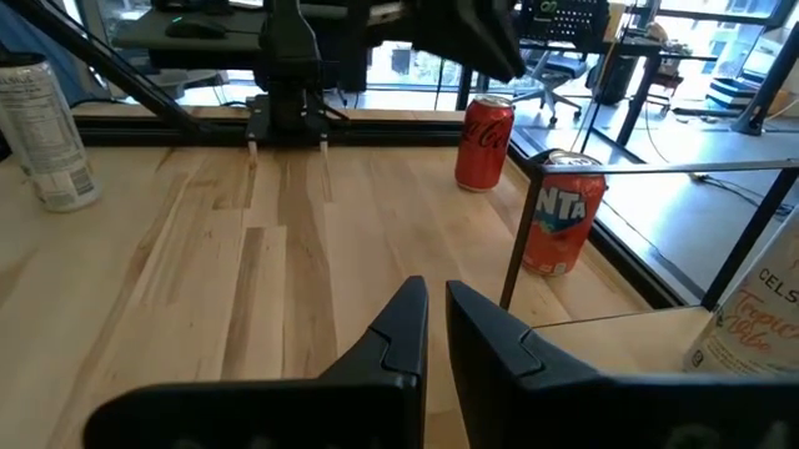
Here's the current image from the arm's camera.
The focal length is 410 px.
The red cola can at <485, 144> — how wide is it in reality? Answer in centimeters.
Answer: 6.2 cm
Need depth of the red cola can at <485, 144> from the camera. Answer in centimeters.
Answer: 54.0 cm
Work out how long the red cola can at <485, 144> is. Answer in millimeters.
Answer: 133 mm
